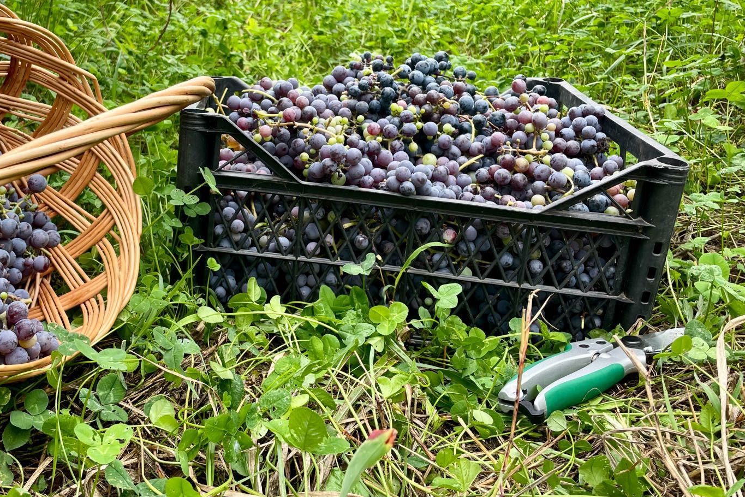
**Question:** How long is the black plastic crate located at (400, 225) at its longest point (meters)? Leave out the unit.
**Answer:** 0.465

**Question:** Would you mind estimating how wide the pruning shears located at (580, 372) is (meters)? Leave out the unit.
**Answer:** 0.050

